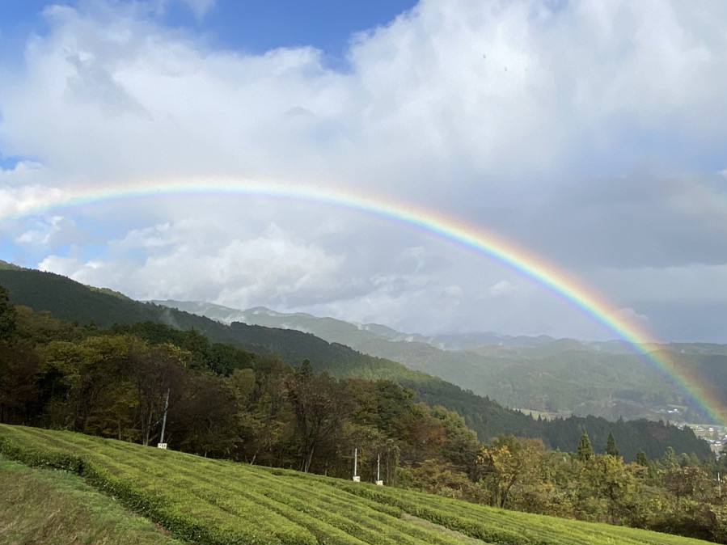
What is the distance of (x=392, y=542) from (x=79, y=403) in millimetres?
41155

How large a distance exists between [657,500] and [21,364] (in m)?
52.5

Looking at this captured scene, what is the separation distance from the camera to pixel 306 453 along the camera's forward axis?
45.7 meters

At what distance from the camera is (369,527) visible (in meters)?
15.6

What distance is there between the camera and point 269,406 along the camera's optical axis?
215 feet

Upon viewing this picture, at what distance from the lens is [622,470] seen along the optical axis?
49459 mm

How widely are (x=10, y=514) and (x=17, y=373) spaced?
3423 centimetres

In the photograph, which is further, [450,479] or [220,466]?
[450,479]

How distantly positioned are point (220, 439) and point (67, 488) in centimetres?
4049

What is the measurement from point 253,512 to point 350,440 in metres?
42.3

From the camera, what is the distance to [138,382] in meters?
46.3

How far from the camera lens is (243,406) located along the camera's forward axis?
6494cm

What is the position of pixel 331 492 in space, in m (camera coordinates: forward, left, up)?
(24.95, 1.52, -10.38)

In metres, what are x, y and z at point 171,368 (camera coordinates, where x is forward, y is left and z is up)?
(46.49, 16.70, -8.40)

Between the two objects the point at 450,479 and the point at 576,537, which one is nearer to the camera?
the point at 576,537

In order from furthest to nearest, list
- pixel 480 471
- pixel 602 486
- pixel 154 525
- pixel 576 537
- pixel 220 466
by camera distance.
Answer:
pixel 480 471 > pixel 602 486 > pixel 220 466 > pixel 576 537 > pixel 154 525

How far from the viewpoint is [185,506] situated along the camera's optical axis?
13448mm

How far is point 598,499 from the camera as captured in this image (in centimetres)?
4889

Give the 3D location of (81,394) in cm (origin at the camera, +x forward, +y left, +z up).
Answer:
(4550, 2407, -1043)

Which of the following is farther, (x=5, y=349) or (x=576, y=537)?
(x=5, y=349)

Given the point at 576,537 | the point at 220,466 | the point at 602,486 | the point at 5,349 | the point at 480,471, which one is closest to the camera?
the point at 576,537

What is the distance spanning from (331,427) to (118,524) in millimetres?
34216

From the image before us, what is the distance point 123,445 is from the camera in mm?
30095
